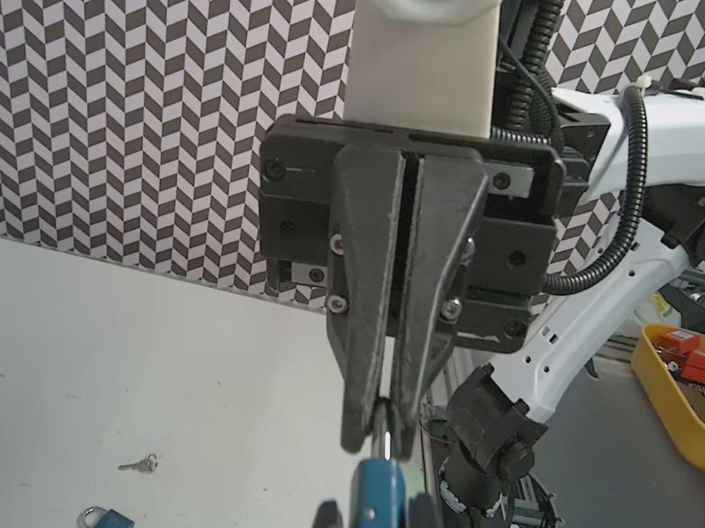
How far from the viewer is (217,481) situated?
1.638 ft

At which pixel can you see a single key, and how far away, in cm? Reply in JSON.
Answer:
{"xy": [141, 465], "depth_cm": 49.3}

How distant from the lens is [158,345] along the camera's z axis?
0.614 m

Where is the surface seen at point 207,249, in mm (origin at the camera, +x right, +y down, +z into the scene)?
(-224, -19, 788)

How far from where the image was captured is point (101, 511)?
45.1 cm

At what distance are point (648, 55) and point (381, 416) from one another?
2.272 ft

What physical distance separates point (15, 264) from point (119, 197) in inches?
6.20

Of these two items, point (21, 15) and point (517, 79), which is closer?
point (517, 79)

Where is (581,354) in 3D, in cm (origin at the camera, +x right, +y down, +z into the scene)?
(20.8, 7.5, 45.1)

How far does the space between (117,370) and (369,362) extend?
535 mm

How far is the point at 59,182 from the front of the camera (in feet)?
2.408

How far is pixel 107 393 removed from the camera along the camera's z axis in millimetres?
547

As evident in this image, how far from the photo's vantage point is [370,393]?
0.114 meters

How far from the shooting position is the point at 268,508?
1.607 feet

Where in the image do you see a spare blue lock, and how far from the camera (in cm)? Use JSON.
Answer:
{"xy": [104, 525], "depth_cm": 43.5}

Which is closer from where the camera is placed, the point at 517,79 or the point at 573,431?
the point at 517,79

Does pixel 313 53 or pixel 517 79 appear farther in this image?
pixel 313 53

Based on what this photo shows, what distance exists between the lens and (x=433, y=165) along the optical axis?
5.79 inches

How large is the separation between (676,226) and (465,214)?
357 mm
